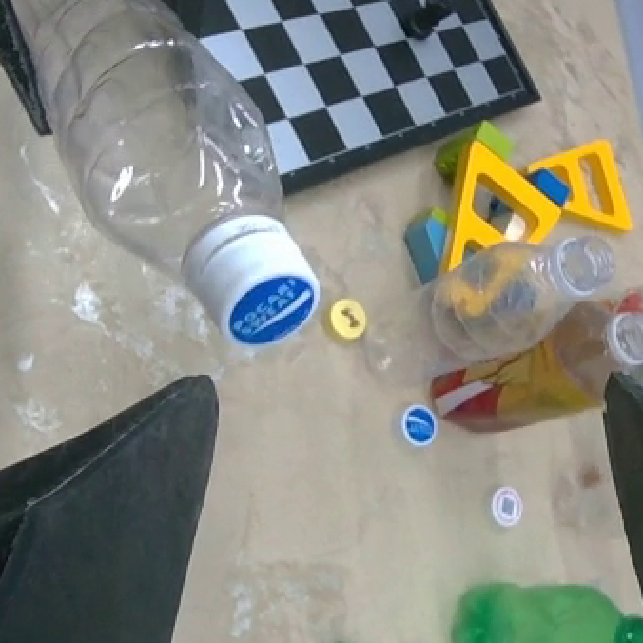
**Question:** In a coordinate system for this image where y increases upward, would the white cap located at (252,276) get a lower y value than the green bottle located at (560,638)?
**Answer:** no

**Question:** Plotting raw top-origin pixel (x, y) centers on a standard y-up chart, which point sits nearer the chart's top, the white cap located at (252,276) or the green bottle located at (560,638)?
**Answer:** the green bottle

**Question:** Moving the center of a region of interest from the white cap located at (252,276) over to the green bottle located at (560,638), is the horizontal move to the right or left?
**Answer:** right

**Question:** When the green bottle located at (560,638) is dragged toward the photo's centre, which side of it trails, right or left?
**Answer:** right

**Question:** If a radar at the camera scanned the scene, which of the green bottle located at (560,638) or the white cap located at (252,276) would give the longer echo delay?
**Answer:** the green bottle

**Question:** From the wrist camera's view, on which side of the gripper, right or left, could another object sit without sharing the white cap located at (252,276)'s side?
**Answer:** right

